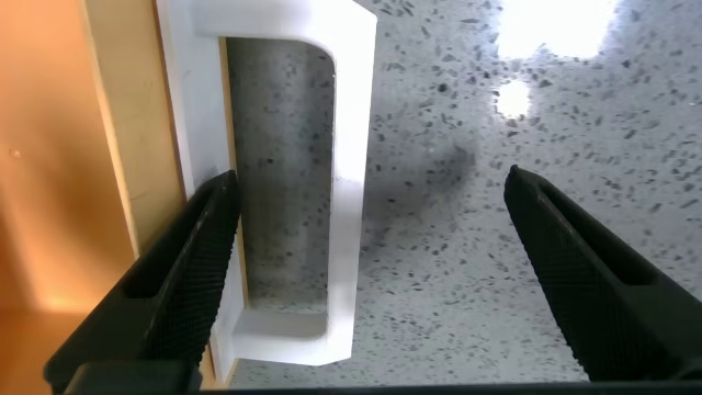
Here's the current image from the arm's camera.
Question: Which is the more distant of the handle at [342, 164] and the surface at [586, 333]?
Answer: The handle at [342, 164]

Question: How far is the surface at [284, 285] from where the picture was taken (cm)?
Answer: 19.2 cm

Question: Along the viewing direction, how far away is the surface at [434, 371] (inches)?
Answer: 8.2 in

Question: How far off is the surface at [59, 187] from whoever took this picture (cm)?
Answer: 15.4 cm

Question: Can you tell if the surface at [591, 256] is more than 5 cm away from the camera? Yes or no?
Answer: Yes

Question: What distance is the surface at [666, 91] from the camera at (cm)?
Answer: 13.4 cm

